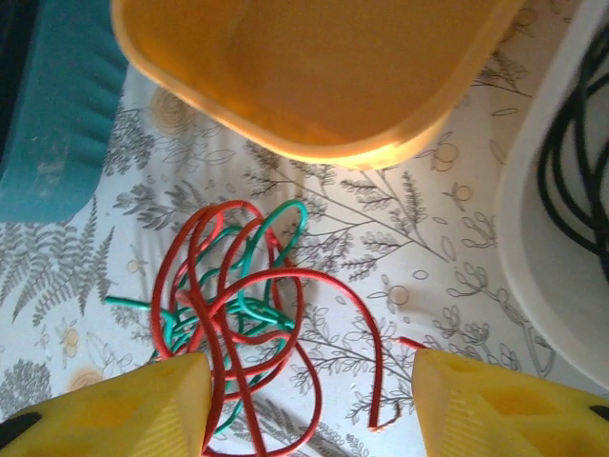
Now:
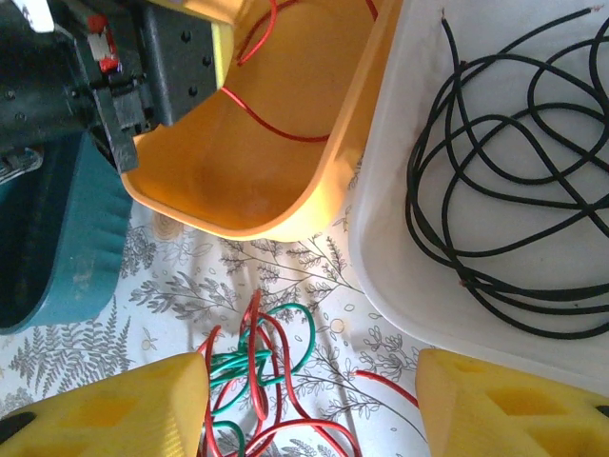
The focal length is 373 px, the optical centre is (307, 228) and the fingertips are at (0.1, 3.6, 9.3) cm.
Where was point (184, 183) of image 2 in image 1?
[204, 56]
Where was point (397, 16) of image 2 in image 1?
out of view
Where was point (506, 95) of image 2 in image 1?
out of view
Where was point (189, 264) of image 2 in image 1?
[200, 173]
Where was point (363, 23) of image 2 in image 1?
out of view
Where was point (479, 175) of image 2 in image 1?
out of view
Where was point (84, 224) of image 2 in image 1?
[54, 91]
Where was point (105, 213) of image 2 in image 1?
[86, 82]
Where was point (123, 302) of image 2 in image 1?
[105, 207]
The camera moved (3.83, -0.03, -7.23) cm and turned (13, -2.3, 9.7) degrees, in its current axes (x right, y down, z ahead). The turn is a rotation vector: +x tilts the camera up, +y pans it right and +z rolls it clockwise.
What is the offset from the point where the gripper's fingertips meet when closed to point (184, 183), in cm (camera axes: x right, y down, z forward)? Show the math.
Match in image 1: (204, 56)
Lens distortion: small
Corrected for the turn = (204, 56) rotated by (-13, 2.3, -9.7) degrees = (208, 168)
Disparity in x = 208 - 184 = 24 px
Pixels from centre = 208 - 307 = -99 px
Depth = (focal length * move right - pixels from centre * move ahead) / disparity = (373 * 3.83 - (-99) * (-7.23)) / 24 = (1428.59 - 715.77) / 24 = 712.82 / 24 = 29.7 cm
Right of the camera = (x - centre x) * depth / focal length = (184 - 307) * 29.7 / 373 = -9.8 cm
Down from the camera = (y - centre y) * depth / focal length = (183 - 228) * 29.7 / 373 = -3.6 cm
Offset = (right, down, depth) - fingertips = (-9.8, -3.6, 29.7) - (0.1, 3.6, 9.3) = (-9.9, -7.2, 20.4) cm
Between the fingers? no
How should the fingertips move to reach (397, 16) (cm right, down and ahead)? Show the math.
Match in image 1: out of view, so can't triangulate
Estimated depth ≈ 19.9 cm
Right of the camera = (x - centre x) * depth / focal length = (397 - 307) * 19.9 / 373 = 4.8 cm
Down from the camera = (y - centre y) * depth / focal length = (16 - 228) * 19.9 / 373 = -11.3 cm
Offset = (right, down, depth) - fingertips = (4.8, -11.3, 19.9) - (0.1, 3.6, 9.3) = (4.7, -14.9, 10.6) cm
Between the fingers? no
